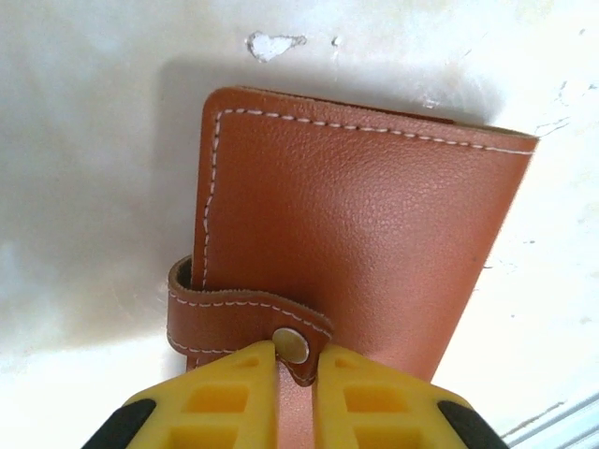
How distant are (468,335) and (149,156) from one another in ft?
0.40

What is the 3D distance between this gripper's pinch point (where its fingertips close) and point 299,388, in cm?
1.0

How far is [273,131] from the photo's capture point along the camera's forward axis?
6.9cm

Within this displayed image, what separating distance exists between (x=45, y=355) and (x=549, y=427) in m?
0.22

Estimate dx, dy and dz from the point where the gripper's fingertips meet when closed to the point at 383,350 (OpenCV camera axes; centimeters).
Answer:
(2.3, -0.2, 0.3)

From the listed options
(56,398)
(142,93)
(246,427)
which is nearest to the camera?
(246,427)

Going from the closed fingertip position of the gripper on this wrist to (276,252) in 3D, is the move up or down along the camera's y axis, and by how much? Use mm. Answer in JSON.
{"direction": "up", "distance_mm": 29}

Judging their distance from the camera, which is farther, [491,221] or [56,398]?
[56,398]

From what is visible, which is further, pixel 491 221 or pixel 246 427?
pixel 491 221

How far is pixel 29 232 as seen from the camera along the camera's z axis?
84 mm

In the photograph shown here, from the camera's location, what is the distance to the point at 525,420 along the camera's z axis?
17.0cm

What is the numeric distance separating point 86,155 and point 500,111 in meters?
0.10

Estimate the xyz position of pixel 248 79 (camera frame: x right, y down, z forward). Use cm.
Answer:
(-1.0, -3.2, 8.0)

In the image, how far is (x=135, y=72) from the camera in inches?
2.93

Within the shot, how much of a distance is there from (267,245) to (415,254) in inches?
1.35

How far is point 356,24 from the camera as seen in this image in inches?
3.11

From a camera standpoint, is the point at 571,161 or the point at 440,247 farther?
the point at 571,161

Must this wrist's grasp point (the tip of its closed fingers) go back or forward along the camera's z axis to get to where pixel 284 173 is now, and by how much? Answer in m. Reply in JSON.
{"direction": "back", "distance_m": 0.021}

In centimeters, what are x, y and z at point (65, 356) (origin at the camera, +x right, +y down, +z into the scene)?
(-6.3, 3.6, 10.2)

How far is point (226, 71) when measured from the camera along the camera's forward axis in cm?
7.8

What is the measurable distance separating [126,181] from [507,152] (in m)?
0.08

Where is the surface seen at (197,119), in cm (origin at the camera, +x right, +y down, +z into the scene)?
(-2.1, -2.4, 8.1)

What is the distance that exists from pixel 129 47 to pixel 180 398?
6.8 centimetres

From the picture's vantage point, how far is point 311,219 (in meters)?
0.08

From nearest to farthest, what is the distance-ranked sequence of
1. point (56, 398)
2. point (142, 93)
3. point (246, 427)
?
point (246, 427) → point (142, 93) → point (56, 398)

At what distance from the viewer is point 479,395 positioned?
152 mm

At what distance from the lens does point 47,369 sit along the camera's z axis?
10.2 cm
